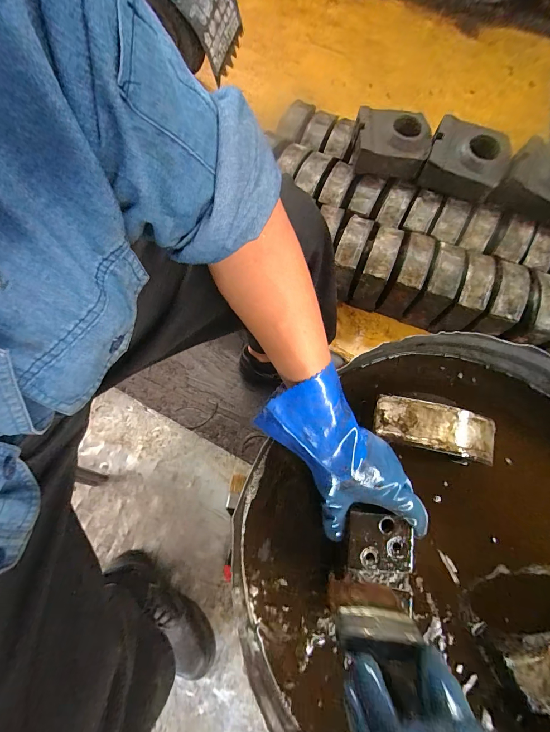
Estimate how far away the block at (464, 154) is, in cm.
79.5
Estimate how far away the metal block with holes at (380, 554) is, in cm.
36.3
